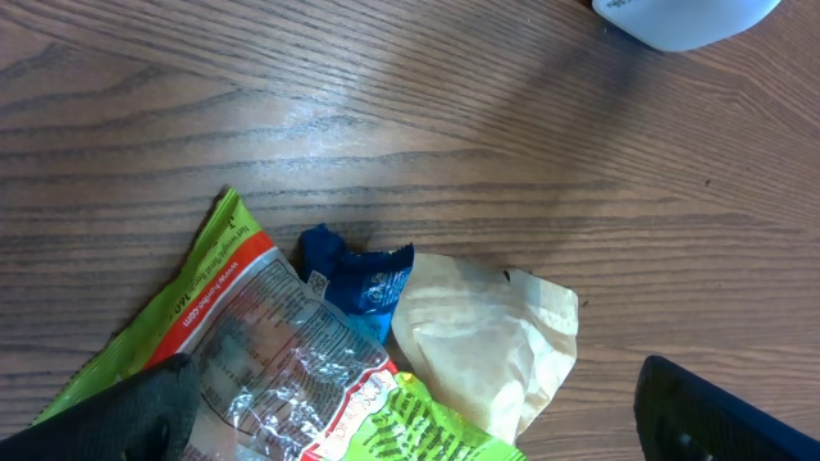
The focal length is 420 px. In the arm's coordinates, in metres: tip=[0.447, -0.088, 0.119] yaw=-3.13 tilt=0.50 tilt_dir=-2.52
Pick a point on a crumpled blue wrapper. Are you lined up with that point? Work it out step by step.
Crumpled blue wrapper: pixel (359, 277)
Where the gripper would land: (315, 269)
Offset right in the image ≈ 0.016 m
Offset up in the image ≈ -0.001 m
Image right, in the arm's axes = (cos(yaw), sin(yaw)) = (cos(-3.13), sin(-3.13)) = (-1.000, -0.012)
Image up, in the arm's axes = (-sin(yaw), cos(yaw)) = (0.012, -1.000)
Move = offset right · image right + offset up · image up = 0.016 · (-1.000, -0.012) + (-0.001) · (0.012, -1.000) = (-0.016, 0.001) m
New position = tip + move = (0.447, -0.088) + (-0.016, 0.001) = (0.431, -0.087) m
Distance to move = √((-0.016)² + 0.001²) = 0.016 m
Lined up (within 0.02 m)? 0.016 < 0.02, so yes
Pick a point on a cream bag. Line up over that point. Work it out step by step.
Cream bag: pixel (481, 339)
Where the gripper would land: (315, 269)
Offset right in the image ≈ 0.076 m
Offset up in the image ≈ -0.038 m
Image right, in the arm's axes = (cos(yaw), sin(yaw)) = (cos(-3.13), sin(-3.13)) = (-1.000, -0.012)
Image up, in the arm's axes = (-sin(yaw), cos(yaw)) = (0.012, -1.000)
Move = offset right · image right + offset up · image up = 0.076 · (-1.000, -0.012) + (-0.038) · (0.012, -1.000) = (-0.076, 0.037) m
New position = tip + move = (0.447, -0.088) + (-0.076, 0.037) = (0.371, -0.051) m
Distance to move = √((-0.076)² + 0.037²) = 0.085 m
Lined up before moving (within 0.02 m)? 0.085 ≥ 0.02, so no
